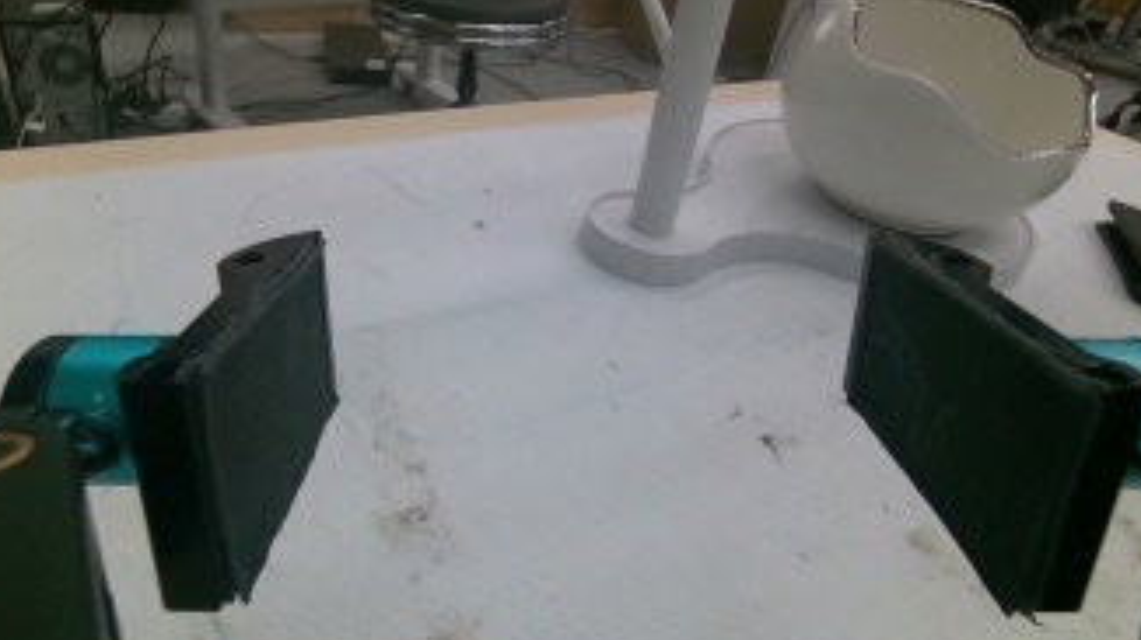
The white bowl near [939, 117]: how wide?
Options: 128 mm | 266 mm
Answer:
128 mm
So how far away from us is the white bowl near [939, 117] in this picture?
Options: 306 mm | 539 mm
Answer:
306 mm
